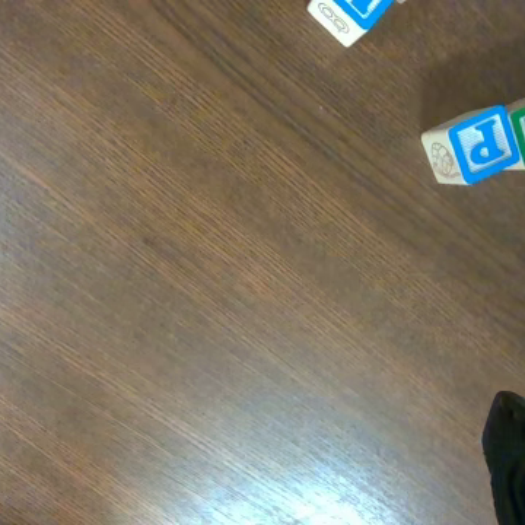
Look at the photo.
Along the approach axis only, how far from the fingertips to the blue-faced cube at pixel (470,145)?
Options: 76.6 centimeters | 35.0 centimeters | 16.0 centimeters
16.0 centimeters
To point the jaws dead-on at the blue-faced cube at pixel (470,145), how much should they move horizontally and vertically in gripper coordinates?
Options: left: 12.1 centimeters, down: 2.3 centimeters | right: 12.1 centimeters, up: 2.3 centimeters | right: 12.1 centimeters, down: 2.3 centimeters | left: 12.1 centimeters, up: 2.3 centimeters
right: 12.1 centimeters, up: 2.3 centimeters
